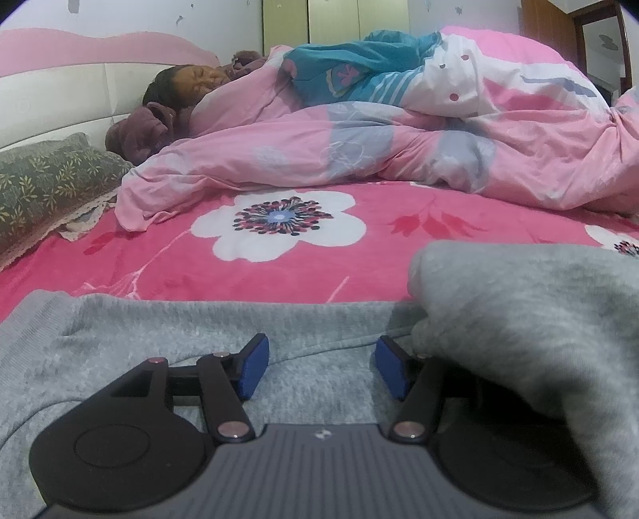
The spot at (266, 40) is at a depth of 167.2 cm.
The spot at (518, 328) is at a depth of 6.4 cm.
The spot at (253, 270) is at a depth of 26.4 cm.
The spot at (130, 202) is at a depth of 36.1 cm.
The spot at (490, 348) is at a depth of 7.1 cm.
